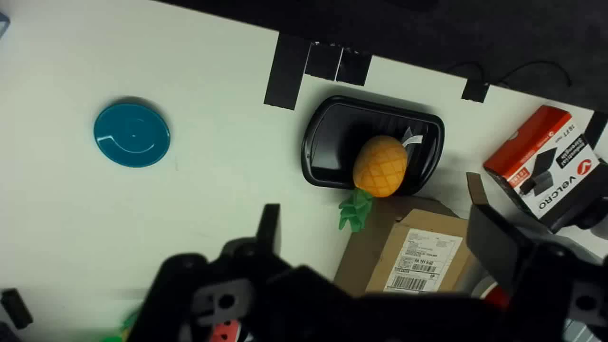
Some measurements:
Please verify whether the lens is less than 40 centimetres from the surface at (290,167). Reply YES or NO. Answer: NO
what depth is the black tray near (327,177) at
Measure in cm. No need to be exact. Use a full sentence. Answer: The distance from the camera to the black tray near (327,177) is 60 centimetres.
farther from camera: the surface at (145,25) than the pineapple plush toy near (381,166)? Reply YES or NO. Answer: NO
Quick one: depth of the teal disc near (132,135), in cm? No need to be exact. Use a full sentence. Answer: The teal disc near (132,135) sits 50 centimetres from the camera.
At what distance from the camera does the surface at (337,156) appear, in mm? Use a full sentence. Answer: Measured from the camera, the surface at (337,156) is 599 millimetres away.
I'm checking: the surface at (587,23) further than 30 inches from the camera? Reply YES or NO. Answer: YES
